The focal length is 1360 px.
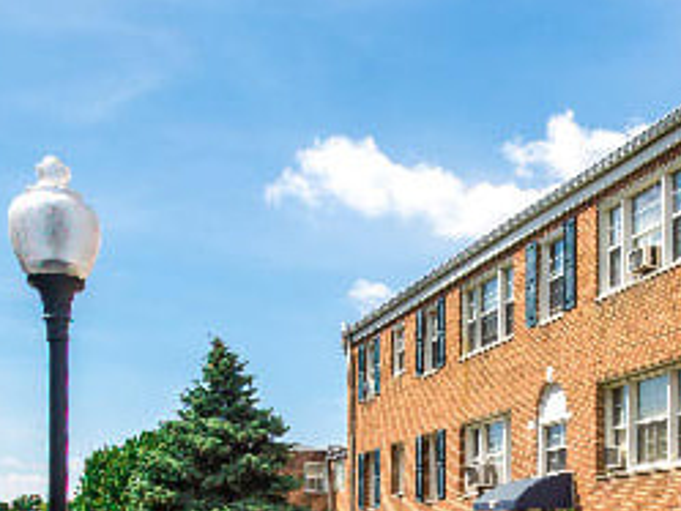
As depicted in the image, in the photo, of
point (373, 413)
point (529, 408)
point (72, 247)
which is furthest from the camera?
point (373, 413)

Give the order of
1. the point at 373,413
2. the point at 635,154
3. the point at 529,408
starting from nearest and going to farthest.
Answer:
the point at 635,154 < the point at 529,408 < the point at 373,413

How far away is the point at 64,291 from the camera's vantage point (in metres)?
7.32

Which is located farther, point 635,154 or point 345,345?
point 345,345

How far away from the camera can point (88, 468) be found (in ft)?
210

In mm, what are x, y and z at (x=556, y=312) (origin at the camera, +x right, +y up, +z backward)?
(3863, -1023, -24108)

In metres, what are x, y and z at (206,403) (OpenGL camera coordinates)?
(-2.77, -3.10, -28.89)

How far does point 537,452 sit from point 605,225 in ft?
15.5

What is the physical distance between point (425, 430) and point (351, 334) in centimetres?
738

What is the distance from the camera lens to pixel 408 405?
32981 millimetres

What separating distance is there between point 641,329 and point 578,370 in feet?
8.12

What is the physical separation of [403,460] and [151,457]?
727 centimetres

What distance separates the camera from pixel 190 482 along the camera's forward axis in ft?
91.8

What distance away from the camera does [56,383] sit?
730cm

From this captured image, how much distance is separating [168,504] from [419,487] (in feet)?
21.8

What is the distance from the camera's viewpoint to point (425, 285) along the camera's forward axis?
105 ft

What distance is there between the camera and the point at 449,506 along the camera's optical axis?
2956cm

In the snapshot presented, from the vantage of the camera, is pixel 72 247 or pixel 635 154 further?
pixel 635 154

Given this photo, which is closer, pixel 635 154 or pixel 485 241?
pixel 635 154

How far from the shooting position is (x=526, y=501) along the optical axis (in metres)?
22.5

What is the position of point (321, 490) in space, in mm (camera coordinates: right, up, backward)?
(-783, -9891, -57373)

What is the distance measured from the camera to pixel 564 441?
23.7 metres

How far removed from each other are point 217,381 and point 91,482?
117 feet
